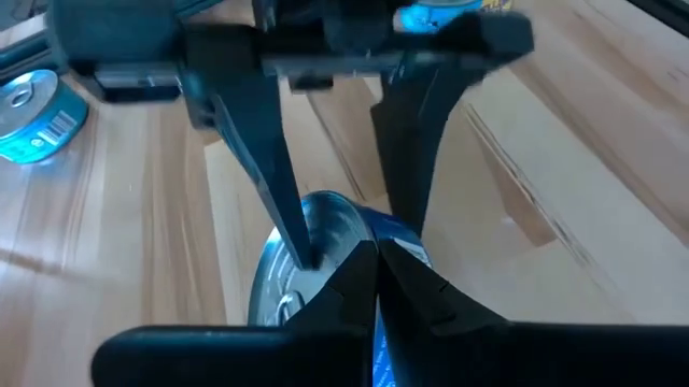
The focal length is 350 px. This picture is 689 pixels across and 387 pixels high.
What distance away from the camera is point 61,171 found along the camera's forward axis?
0.295 meters

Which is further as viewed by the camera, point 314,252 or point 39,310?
point 39,310

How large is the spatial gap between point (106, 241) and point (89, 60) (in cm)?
18.8

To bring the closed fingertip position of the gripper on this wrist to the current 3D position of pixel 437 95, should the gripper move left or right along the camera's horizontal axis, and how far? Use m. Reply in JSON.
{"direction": "right", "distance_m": 0.027}

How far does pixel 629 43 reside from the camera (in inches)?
8.53

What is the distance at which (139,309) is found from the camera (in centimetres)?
20.8

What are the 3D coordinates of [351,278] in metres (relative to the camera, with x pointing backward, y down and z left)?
(-0.077, 0.018, -0.001)

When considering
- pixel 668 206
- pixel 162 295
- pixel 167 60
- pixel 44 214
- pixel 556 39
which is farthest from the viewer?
pixel 44 214

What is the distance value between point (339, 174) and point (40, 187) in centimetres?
26.3

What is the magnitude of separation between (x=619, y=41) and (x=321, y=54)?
0.209m

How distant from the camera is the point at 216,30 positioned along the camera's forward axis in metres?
0.111

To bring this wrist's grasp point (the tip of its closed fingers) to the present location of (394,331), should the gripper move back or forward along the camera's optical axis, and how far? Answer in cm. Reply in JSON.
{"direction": "back", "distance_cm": 2.9}

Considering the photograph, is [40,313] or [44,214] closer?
[40,313]

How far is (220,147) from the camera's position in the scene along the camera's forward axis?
261 millimetres

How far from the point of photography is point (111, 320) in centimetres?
20.9

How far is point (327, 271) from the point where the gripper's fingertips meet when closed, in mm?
32

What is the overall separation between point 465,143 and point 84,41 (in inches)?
7.27

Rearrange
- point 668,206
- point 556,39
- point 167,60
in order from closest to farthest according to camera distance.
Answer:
point 167,60, point 668,206, point 556,39

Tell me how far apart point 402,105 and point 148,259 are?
18.8 centimetres

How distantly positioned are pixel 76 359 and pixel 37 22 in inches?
18.47

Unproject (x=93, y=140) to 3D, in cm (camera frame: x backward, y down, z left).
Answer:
(-30.6, -5.0, 22.5)

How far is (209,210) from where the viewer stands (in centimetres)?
23.4

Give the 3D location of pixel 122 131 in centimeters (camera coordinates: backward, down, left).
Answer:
(-30.2, -5.7, 19.6)

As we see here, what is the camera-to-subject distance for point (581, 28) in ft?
0.764

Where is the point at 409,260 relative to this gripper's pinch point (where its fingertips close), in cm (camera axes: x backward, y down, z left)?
(2.2, -0.3, -0.6)

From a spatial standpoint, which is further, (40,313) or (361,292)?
(40,313)

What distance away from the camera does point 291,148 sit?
24.4 centimetres
